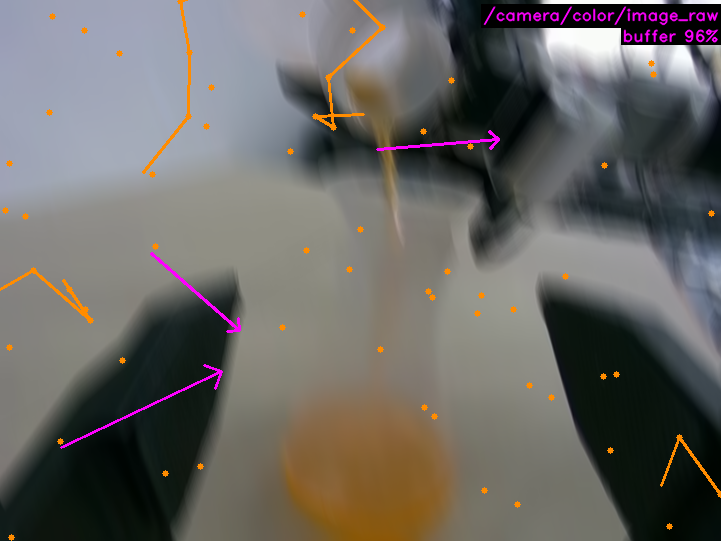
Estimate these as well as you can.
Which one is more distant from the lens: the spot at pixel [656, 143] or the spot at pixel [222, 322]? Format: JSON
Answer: {"value": "spot at pixel [656, 143]"}
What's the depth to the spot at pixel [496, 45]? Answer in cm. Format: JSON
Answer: {"value_cm": 17.9}
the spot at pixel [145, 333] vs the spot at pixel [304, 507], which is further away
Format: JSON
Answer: {"value": "spot at pixel [304, 507]"}
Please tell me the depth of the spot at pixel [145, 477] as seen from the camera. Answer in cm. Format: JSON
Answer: {"value_cm": 6.1}
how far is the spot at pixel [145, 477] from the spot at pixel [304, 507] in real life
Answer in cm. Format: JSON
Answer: {"value_cm": 16.3}
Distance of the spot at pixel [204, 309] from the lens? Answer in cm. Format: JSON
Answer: {"value_cm": 7.9}
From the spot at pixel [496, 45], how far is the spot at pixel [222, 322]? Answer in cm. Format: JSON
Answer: {"value_cm": 16.0}
